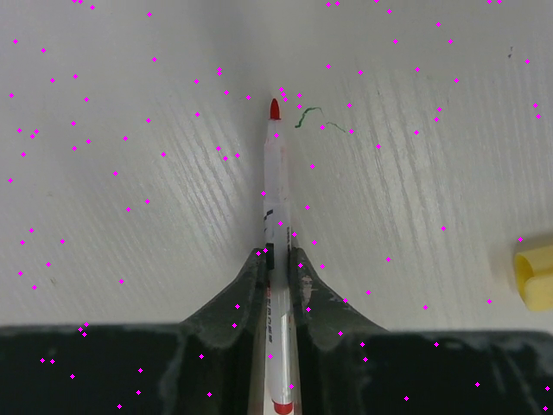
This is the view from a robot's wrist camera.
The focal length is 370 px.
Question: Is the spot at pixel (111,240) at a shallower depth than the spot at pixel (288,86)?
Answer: No.

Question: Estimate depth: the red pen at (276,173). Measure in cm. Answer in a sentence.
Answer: The red pen at (276,173) is at a depth of 13.5 cm.

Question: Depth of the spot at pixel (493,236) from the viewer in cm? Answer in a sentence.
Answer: The estimated depth of the spot at pixel (493,236) from the camera is 14.4 cm.

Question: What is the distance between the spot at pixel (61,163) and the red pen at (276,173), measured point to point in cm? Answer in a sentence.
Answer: Between the spot at pixel (61,163) and the red pen at (276,173), the distance is 8.1 cm.

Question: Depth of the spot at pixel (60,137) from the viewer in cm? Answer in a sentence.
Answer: Along the camera's viewing axis, the spot at pixel (60,137) is 13.8 cm out.

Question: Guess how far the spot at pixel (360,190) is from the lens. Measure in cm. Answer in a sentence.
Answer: Judging by eye, the spot at pixel (360,190) is 14.0 cm from the camera.

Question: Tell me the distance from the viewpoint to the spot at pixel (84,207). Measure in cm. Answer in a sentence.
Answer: Looking through the camera, the spot at pixel (84,207) is about 14.6 cm away.

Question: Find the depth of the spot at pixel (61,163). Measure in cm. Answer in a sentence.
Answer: The range from the camera to the spot at pixel (61,163) is 14.1 cm.

